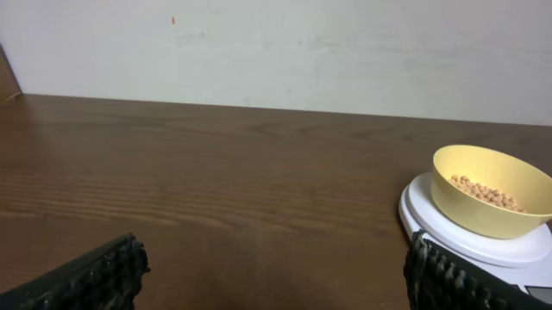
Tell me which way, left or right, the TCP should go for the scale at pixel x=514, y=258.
Right
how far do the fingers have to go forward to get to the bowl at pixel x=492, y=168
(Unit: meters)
Around 0.218 meters
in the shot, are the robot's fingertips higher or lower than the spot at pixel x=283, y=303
Higher
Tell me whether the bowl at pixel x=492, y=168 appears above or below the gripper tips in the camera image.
Above
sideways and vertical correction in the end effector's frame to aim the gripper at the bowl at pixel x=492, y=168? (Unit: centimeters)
Right: 25.3 centimeters / down: 8.6 centimeters
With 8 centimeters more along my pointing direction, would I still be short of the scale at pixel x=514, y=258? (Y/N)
Y
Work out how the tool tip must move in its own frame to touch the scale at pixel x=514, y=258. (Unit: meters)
Right: 0.224 meters / down: 0.132 meters / forward: 0.123 meters
